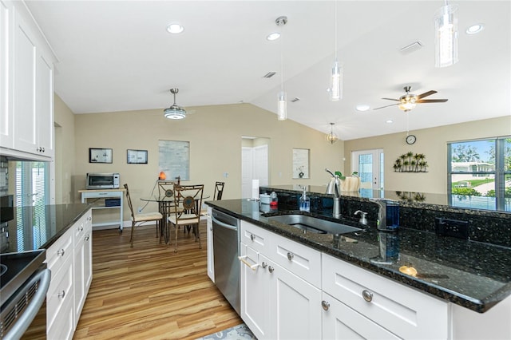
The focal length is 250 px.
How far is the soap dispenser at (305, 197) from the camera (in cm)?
216.0
